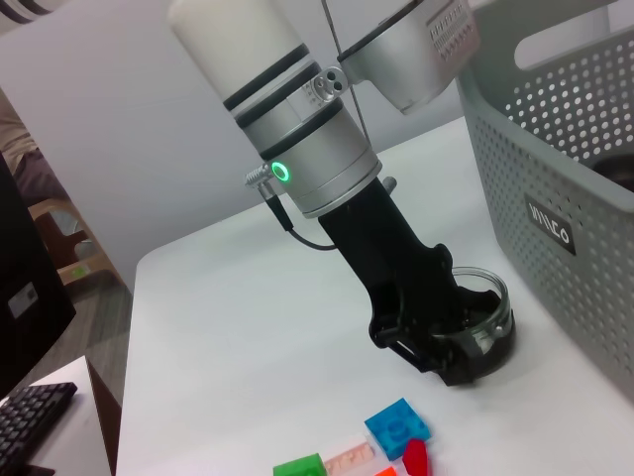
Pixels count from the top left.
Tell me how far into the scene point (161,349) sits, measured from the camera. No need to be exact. ~58 centimeters
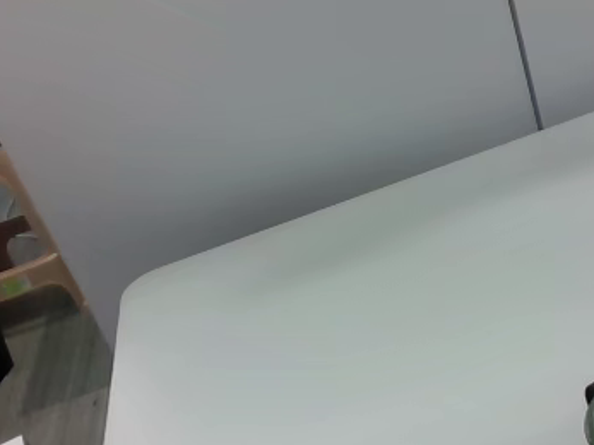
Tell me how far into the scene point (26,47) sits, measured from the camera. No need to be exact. ~78 centimeters
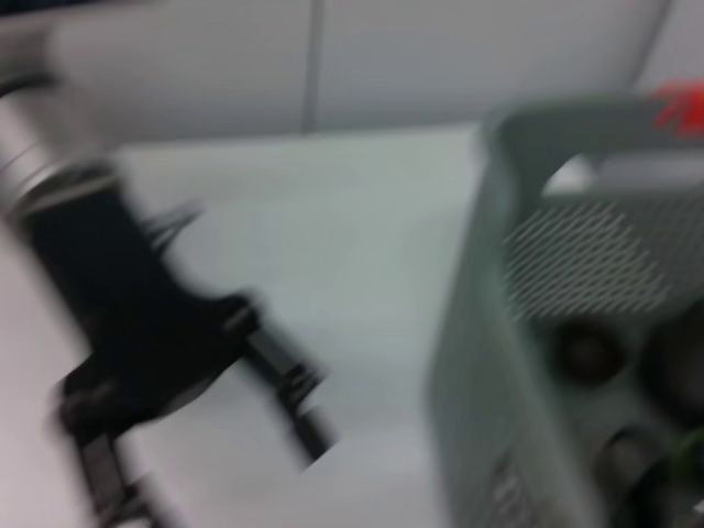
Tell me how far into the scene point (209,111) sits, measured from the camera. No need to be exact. ~64 centimeters
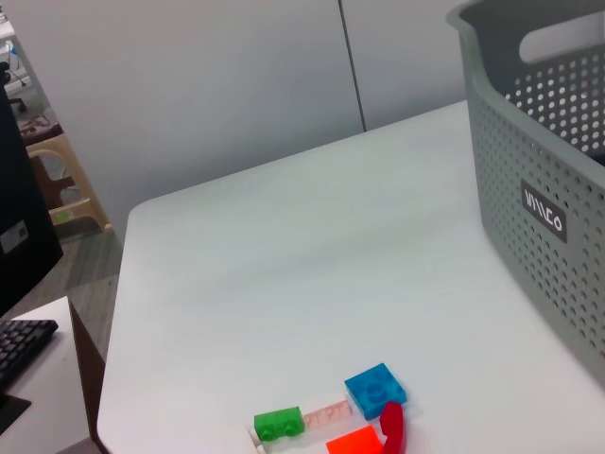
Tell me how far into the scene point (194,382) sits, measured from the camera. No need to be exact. ~46 centimeters
